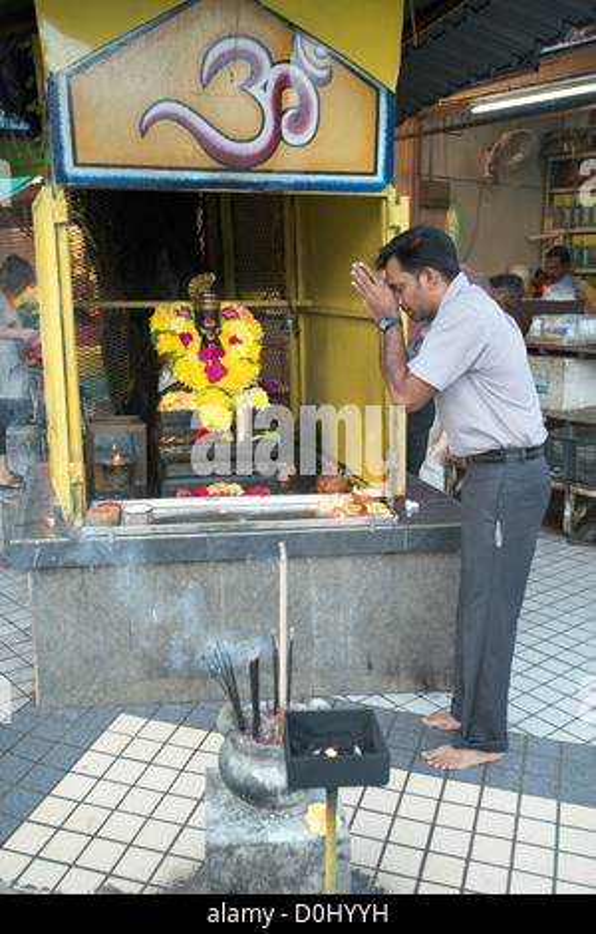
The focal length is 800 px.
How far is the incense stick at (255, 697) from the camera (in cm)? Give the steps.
Edge pixels: (254, 657), (255, 739)
Real size: about 29.0 cm
Size in the image = sqrt((255 - 254)^2 + (739 - 657)^2) = 82 px
Depth = focal length * real size / size in the image = 800 * 29.0 / 82 = 282.9 cm
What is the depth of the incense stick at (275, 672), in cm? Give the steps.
Edge pixels: (274, 631), (276, 714)
Real size: about 30.3 cm
Size in the image = sqrt((276 - 274)^2 + (714 - 631)^2) = 83 px
Depth = focal length * real size / size in the image = 800 * 30.3 / 83 = 292.0 cm
